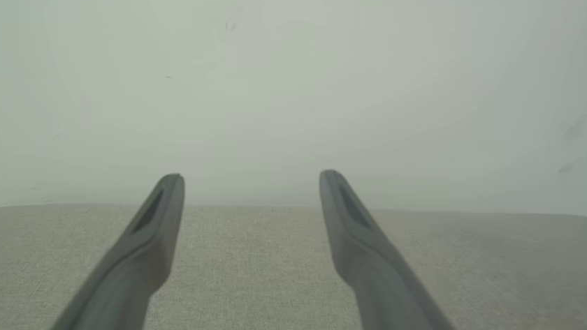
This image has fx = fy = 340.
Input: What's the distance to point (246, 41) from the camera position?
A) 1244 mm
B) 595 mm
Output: B)
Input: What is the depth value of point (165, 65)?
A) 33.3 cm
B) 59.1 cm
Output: B)
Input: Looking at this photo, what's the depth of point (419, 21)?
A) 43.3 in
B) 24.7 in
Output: B)
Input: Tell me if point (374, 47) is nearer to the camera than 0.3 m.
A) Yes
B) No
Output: B)
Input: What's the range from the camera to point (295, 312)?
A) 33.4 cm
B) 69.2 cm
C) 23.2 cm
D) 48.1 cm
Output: A)
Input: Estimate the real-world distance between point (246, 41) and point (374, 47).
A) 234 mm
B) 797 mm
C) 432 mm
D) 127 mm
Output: A)
